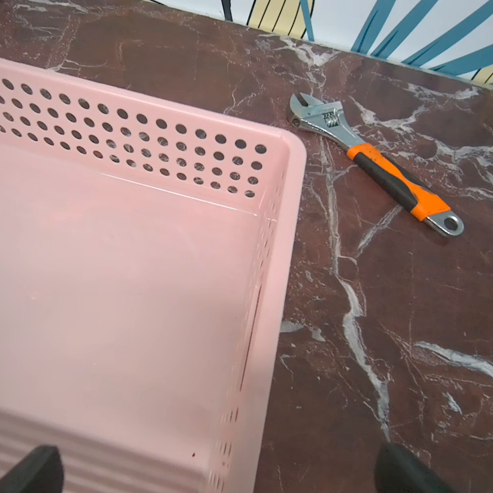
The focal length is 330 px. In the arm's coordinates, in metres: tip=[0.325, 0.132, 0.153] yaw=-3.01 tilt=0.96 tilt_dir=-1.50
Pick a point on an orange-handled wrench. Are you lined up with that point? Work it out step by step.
Orange-handled wrench: at (378, 170)
Where the gripper would land if lowered straight down: (199, 463)
Gap right in the image ≈ 0.161 m
Gap up in the image ≈ 0.231 m
Image right, in the arm's axes = (cos(yaw), sin(yaw)) = (cos(-3.01), sin(-3.01)) = (-0.991, -0.131)
Image up, in the arm's axes = (-sin(yaw), cos(yaw)) = (0.131, -0.991)
Move = gap right × image right + gap up × image up = 0.161 × (-0.991, -0.131) + 0.231 × (0.131, -0.991) = (-0.129, -0.250) m
Target = tip + move = (0.325, 0.132) + (-0.129, -0.250) = (0.196, -0.118) m
Distance to move = √((-0.129)² + (-0.250)²) = 0.281 m
Lined up (within 0.02 m)? 0.281 ≥ 0.02, so no
